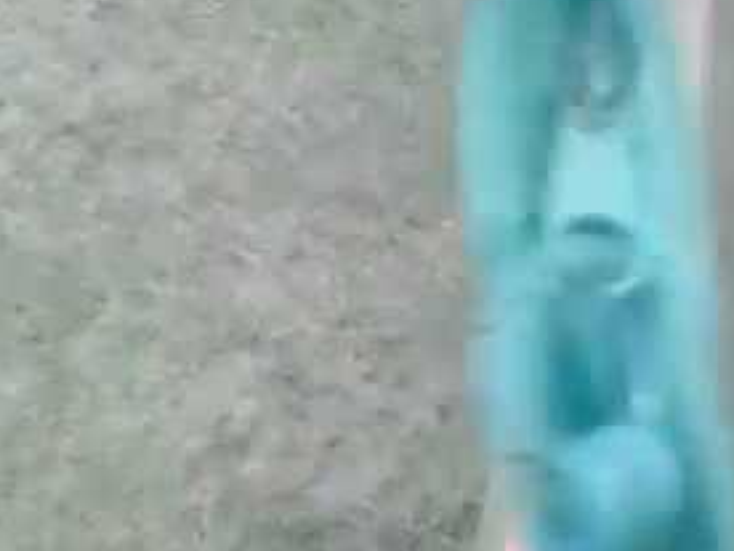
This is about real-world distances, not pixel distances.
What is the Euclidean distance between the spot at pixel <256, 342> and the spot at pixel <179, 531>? Measured point to point, the spot at pixel <256, 342> and the spot at pixel <179, 531> are 6.5 centimetres apart.
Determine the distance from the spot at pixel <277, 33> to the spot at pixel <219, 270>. The vector from the spot at pixel <277, 33> to the spot at pixel <219, 270> has a length of 11.3 centimetres.
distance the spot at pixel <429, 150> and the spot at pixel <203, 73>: The real-world distance between the spot at pixel <429, 150> and the spot at pixel <203, 73> is approximately 8.1 centimetres.
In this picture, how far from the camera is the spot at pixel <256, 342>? The spot at pixel <256, 342> is at a depth of 35.9 centimetres.
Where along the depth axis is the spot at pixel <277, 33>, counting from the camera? In this image, the depth of the spot at pixel <277, 33> is roughly 45.0 centimetres.
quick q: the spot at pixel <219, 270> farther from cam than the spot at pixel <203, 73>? no
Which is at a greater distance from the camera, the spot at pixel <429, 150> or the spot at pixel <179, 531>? Measured from the camera, the farther of the spot at pixel <429, 150> and the spot at pixel <179, 531> is the spot at pixel <429, 150>.
